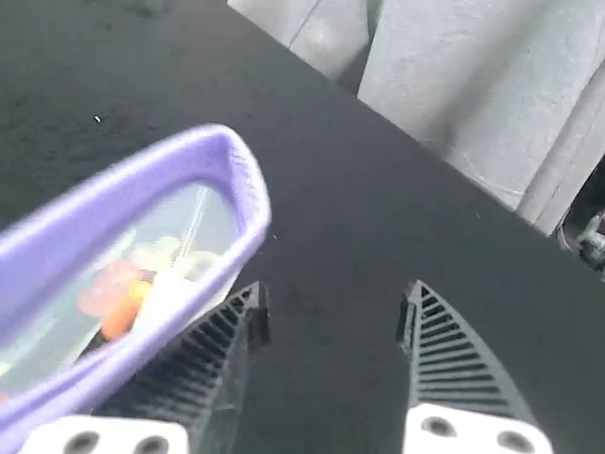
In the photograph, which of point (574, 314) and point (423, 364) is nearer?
point (423, 364)

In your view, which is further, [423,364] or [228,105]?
[228,105]

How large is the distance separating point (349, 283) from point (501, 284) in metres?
0.145

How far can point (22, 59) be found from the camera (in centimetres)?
44.0

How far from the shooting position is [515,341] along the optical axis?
34.9 centimetres

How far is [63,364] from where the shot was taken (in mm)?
272

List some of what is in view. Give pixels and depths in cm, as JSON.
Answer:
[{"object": "pouch", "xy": [143, 235], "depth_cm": 34.0}]

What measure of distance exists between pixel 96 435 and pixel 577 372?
0.383 meters

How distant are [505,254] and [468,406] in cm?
36.4

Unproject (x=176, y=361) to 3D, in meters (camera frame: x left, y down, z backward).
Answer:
(0.028, 0.032, -0.098)

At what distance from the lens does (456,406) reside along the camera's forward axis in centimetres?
8.4

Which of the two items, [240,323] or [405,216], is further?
[405,216]

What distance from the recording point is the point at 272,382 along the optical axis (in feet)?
0.947

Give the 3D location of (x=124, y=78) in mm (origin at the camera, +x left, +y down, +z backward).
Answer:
(183, -151, -453)

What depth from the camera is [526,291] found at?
0.384 m

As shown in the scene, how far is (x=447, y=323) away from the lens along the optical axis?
4.29 inches

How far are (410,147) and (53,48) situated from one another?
40.5cm

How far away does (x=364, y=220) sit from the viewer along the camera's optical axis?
0.398 metres
